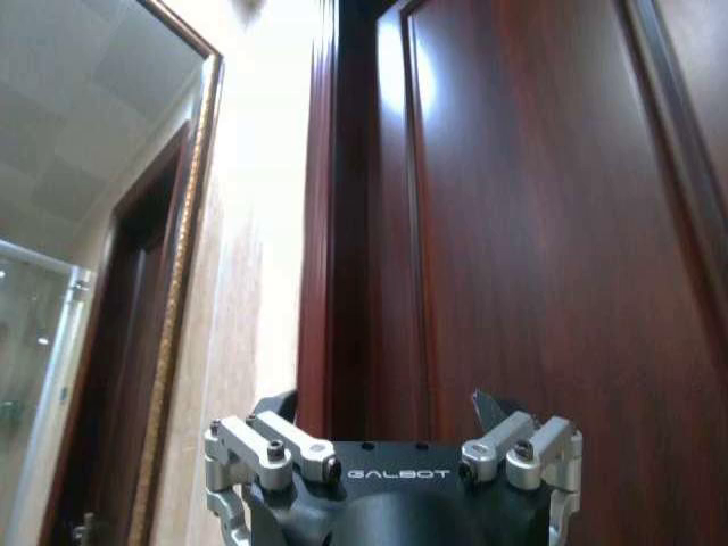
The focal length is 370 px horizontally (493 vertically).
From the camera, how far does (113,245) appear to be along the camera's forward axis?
5.679 ft

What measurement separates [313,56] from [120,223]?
52.78 inches

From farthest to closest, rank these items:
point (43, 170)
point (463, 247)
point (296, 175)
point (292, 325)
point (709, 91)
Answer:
point (43, 170), point (296, 175), point (292, 325), point (463, 247), point (709, 91)

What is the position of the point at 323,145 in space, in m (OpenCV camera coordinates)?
(-0.097, -0.222, 0.815)

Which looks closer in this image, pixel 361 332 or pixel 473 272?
pixel 473 272

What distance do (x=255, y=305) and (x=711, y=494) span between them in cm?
81.3

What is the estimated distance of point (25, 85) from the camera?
4.959ft

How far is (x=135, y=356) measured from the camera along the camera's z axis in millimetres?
1541

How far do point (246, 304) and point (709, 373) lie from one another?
33.39 inches

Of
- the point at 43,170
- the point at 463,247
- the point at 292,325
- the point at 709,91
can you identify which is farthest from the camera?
the point at 43,170

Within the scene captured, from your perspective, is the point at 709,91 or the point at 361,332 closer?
the point at 709,91

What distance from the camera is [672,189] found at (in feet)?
1.537

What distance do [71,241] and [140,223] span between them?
921 mm

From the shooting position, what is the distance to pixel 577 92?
58.4cm

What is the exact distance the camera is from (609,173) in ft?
1.722

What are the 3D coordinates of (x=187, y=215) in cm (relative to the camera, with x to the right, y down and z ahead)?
(-46.8, -12.4, 95.5)

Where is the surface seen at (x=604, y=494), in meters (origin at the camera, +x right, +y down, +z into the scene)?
(0.288, 0.196, 0.445)

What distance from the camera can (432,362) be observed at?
2.116ft

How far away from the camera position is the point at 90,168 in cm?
184.1

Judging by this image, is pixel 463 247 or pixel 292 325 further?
pixel 292 325

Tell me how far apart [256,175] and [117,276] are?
110.1cm

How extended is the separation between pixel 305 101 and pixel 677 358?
2.769 feet

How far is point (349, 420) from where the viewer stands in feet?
2.221
